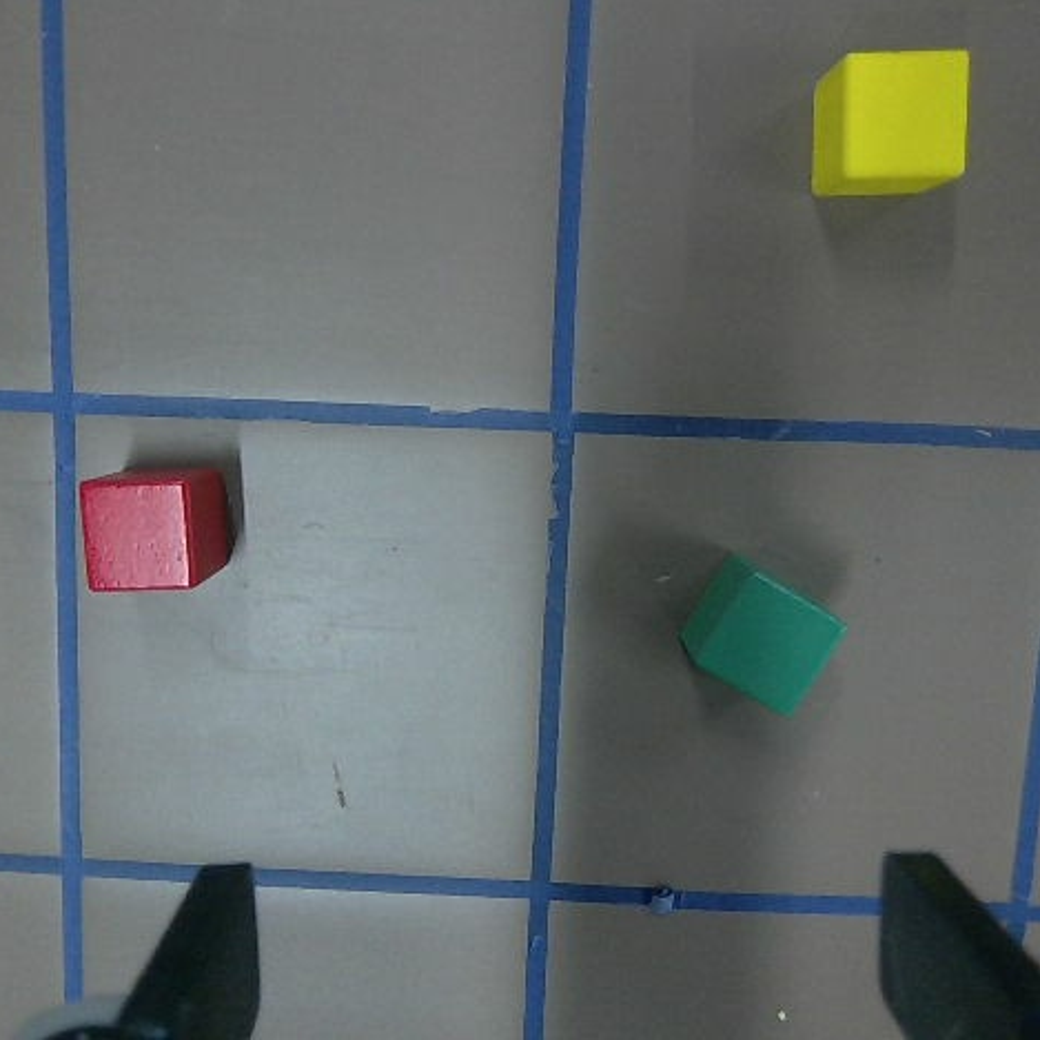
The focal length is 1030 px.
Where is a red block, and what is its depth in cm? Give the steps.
Location: (156, 528)
Opposite edges: (86, 532), (230, 527)
Span in pixels = √((230 − 86)² + (532 − 527)²) = 144 px
Real span ≈ 6.5 cm
Depth = focal length × real span ÷ span in pixels = 1030 × 6.5 ÷ 144 = 46.5 cm
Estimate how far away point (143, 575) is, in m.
0.448
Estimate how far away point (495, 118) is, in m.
0.465
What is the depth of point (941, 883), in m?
0.132
